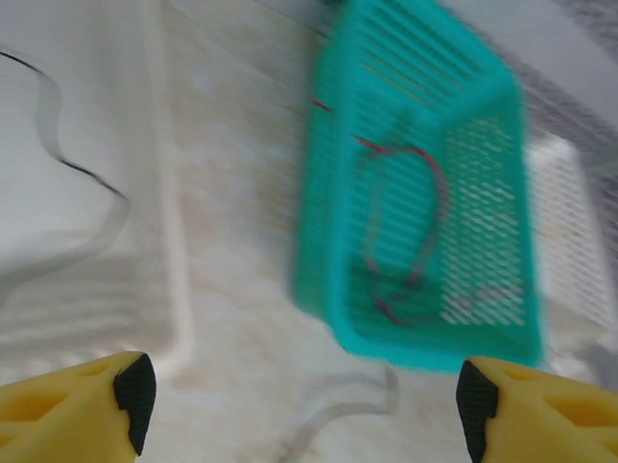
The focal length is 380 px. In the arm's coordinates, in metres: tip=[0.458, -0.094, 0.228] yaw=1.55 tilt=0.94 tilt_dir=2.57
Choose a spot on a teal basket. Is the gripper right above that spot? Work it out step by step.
Teal basket: pixel (407, 77)
Going straight down, the gripper lands at: (127, 358)
Error right in the picture ≈ 0.257 m
Error up in the picture ≈ 0.319 m
Picture right, in the arm's axes = (cos(yaw), sin(yaw)) = (cos(1.55), sin(1.55)) = (0.021, 1.000)
Picture up, in the arm's axes = (-sin(yaw), cos(yaw)) = (-1.000, 0.021)
Move = error right * picture right + error up * picture up = 0.257 * (0.021, 1.000) + 0.319 * (-1.000, 0.021) = (-0.314, 0.264) m
Target = tip + move = (0.458, -0.094) + (-0.314, 0.264) = (0.144, 0.170) m
Length of the move = sqrt((-0.314)^2 + 0.264^2) = 0.410 m
Lined up (within 0.02 m)? 0.410 >= 0.02, so no
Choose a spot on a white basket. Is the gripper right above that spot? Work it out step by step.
White basket: pixel (121, 299)
Going straight down, the gripper lands at: (127, 358)
Error right in the picture ≈ -0.010 m
Error up in the picture ≈ 0.040 m
Picture right, in the arm's axes = (cos(yaw), sin(yaw)) = (cos(1.55), sin(1.55)) = (0.021, 1.000)
Picture up, in the arm's axes = (-sin(yaw), cos(yaw)) = (-1.000, 0.021)
Move = error right * picture right + error up * picture up = -0.010 * (0.021, 1.000) + 0.040 * (-1.000, 0.021) = (-0.040, -0.009) m
Target = tip + move = (0.458, -0.094) + (-0.040, -0.009) = (0.418, -0.103) m
Length of the move = sqrt((-0.040)^2 + (-0.009)^2) = 0.041 m
Lined up (within 0.02 m)? 0.041 >= 0.02, so no
